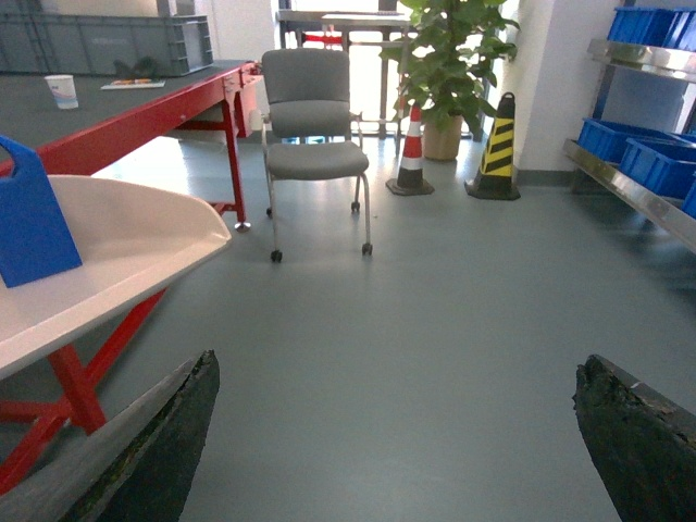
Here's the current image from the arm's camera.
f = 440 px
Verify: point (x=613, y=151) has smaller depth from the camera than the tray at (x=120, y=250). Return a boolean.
false
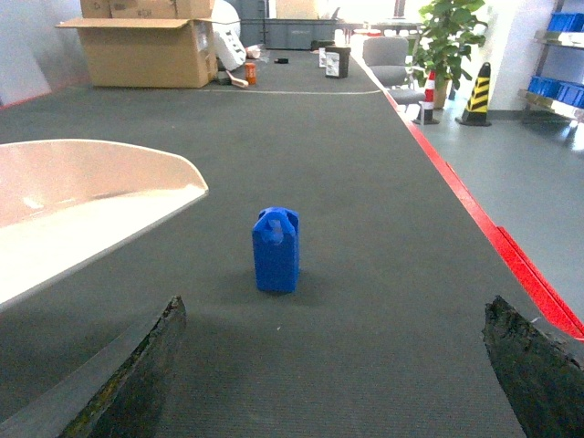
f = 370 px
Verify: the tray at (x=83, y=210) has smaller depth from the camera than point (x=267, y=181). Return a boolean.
true
